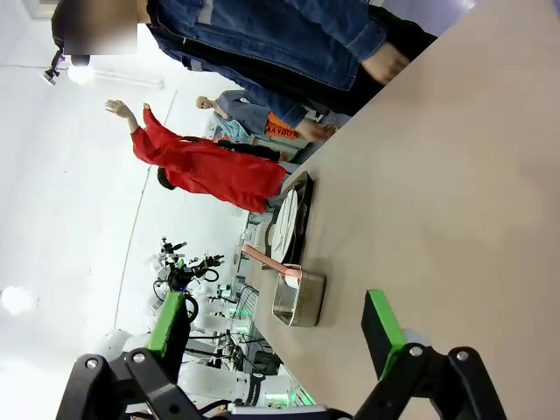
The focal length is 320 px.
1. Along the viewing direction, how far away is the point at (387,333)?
Roughly 10.6 centimeters.
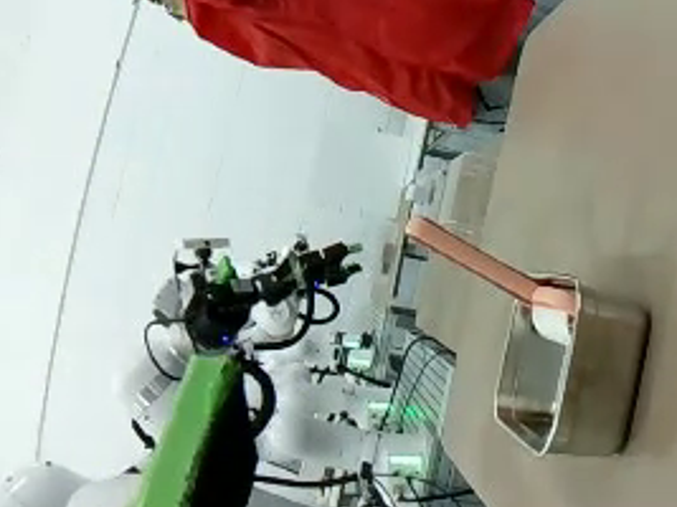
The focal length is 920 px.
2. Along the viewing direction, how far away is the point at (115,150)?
Roughly 459.9 centimeters.
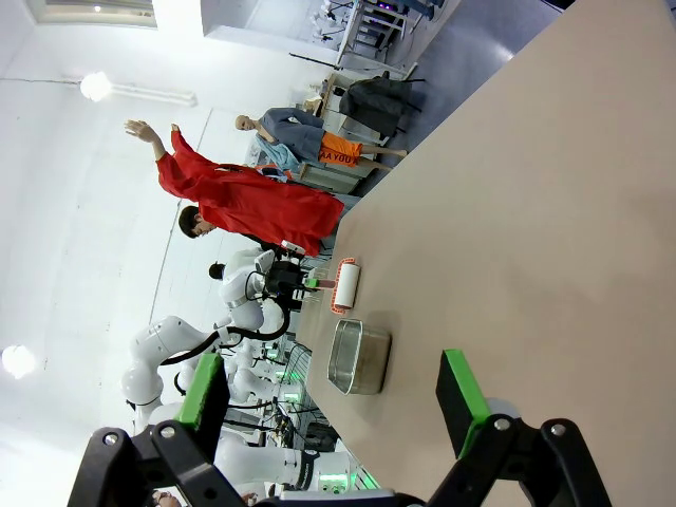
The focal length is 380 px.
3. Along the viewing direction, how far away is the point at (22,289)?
Roughly 360.0 centimeters.
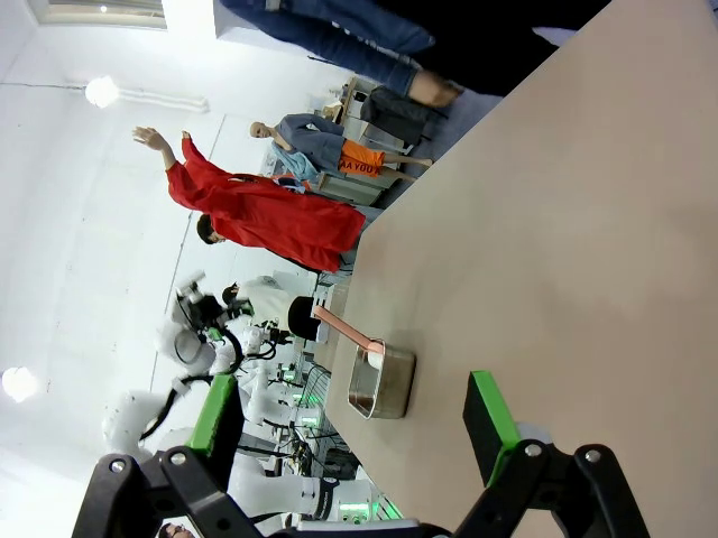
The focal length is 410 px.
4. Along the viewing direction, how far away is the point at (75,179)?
Roughly 388.8 centimeters.
